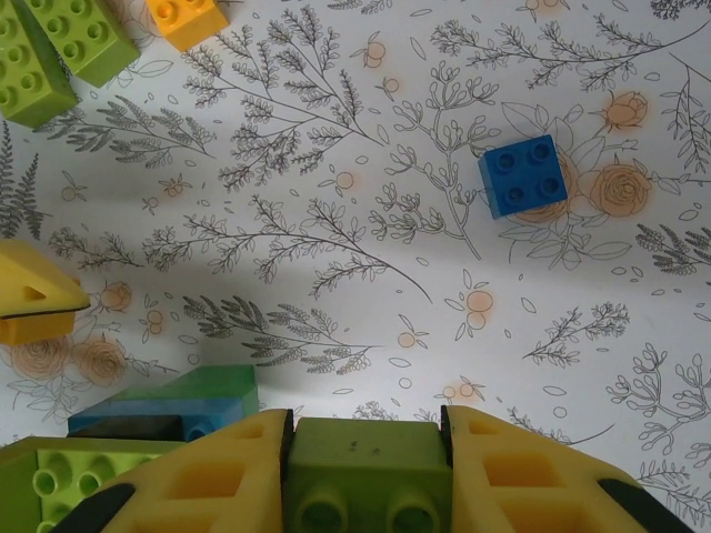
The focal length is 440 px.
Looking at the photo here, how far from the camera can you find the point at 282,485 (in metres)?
0.077

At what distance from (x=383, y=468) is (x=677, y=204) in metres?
0.214

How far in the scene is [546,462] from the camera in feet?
0.233

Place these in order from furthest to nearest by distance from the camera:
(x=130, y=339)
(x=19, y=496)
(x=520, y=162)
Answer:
1. (x=130, y=339)
2. (x=520, y=162)
3. (x=19, y=496)

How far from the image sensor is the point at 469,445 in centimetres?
7.4

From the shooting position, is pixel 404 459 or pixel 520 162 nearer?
pixel 404 459

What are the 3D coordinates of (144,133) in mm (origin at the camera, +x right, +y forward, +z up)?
(-120, 241, 74)

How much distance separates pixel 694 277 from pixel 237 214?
23.5cm

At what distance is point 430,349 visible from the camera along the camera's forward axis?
0.226m

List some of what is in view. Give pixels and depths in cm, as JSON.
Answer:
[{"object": "green brick", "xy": [367, 478], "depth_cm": 7.7}, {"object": "lone blue brick", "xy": [523, 176], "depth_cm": 20.0}]

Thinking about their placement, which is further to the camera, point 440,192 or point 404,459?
point 440,192

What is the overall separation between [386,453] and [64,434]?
25.3 centimetres

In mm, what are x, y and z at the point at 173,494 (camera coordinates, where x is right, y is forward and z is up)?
(-29, 68, -36)

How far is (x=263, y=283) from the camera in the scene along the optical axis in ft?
0.771

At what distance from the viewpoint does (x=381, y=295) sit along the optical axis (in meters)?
0.228

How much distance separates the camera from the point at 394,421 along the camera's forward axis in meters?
0.091

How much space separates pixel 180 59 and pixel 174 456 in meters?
0.232

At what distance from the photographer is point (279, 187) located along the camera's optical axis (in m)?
0.233
